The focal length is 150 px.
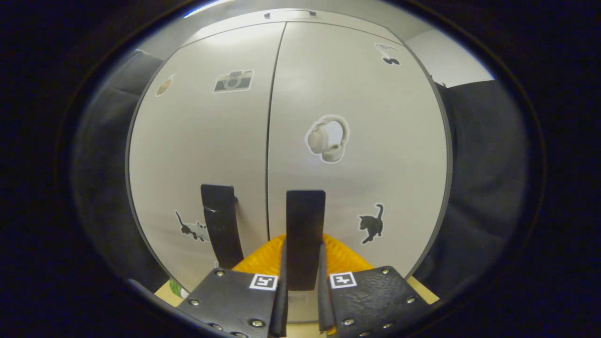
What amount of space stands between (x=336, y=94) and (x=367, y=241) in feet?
0.62

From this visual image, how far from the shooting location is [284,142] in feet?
0.44

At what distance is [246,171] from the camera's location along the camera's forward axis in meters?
0.13

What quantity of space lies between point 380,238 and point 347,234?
0.05 m

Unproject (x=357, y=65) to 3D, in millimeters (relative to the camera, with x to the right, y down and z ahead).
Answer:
(72, -156, 136)

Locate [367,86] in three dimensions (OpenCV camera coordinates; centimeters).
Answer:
(7.8, -11.5, 13.7)

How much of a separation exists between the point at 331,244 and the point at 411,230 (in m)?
0.13

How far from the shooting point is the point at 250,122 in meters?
0.13

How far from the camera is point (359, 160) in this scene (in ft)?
0.46

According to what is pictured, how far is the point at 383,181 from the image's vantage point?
0.465 feet

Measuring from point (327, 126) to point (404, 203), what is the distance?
0.442 ft

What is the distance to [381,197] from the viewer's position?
0.468 ft

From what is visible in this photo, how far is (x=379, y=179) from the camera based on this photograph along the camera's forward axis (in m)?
0.14

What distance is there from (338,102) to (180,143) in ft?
0.60

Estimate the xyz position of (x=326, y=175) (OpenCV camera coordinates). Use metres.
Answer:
(0.024, 0.003, 0.138)

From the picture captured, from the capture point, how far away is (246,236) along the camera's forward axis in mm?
135

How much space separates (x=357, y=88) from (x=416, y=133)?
9.6cm

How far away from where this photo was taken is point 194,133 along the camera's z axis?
128 mm
